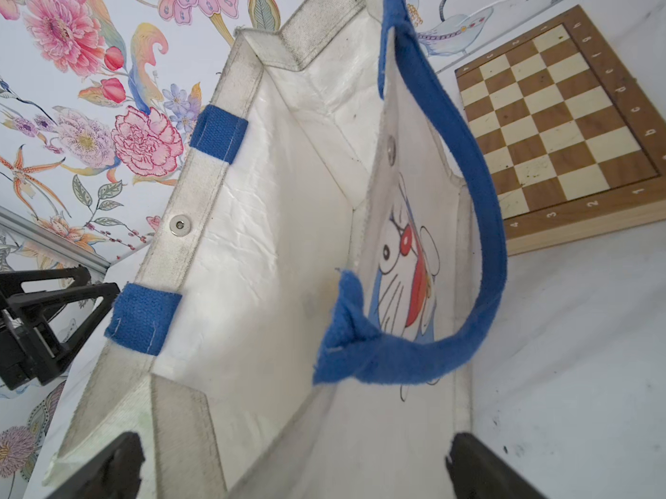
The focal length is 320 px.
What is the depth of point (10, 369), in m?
0.249
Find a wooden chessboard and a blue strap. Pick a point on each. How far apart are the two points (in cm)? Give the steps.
Wooden chessboard: at (593, 168), depth ≈ 25.5 cm
Blue strap: at (220, 129), depth ≈ 24.8 cm
Offset in the image plane ≈ 30.0 cm
Depth offset = 25.5 - 24.8 = 0.7 cm
Straight-line distance = sqrt(offset in the image plane^2 + depth offset^2) = sqrt(30.0^2 + 0.7^2) = 30.0 cm
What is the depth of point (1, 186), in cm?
72.0
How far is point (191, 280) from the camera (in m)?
0.231
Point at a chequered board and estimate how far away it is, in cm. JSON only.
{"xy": [561, 148], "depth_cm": 27.6}
